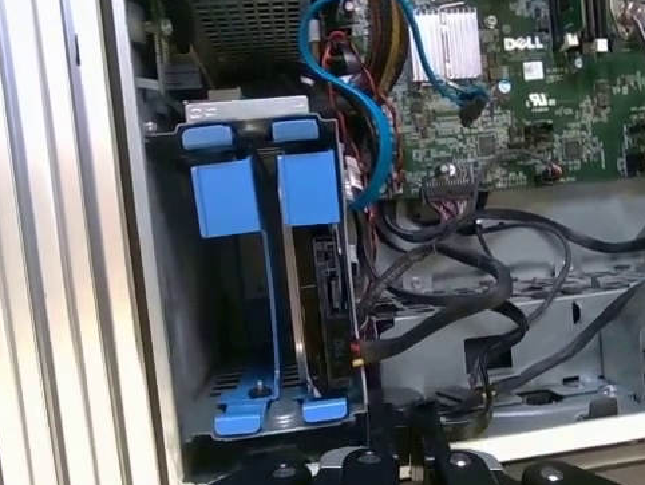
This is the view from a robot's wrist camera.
What's the z-distance of the disk at pixel (329, 294) from the camera? A rough figure will do.
Roughly 202 mm from the viewpoint.
So how far away from us is the surface at (253, 251) in this picture? A rough figure will do.
It's roughly 337 mm from the lens.
Please determine how far apart the surface at (196, 68) and the disk at pixel (329, 294) are. A rough figure will do.
Straight line: 102 mm.
Which is at a greater distance from the camera, the surface at (423, 240) or the surface at (256, 121)?
The surface at (423, 240) is further.
the depth at the surface at (84, 216)? A rough figure will do.
338 mm or so.
The surface at (122, 395) and the surface at (196, 68): which one is nearer to the camera?
Going with the surface at (196, 68).
In this picture, how far from the camera is the surface at (511, 389)? A rough figure will do.
The camera is 248 mm from the surface at (511, 389).
Between the surface at (423, 240) and the surface at (256, 121), how far is it? A rough figure will do.
Best guess: 169 mm.
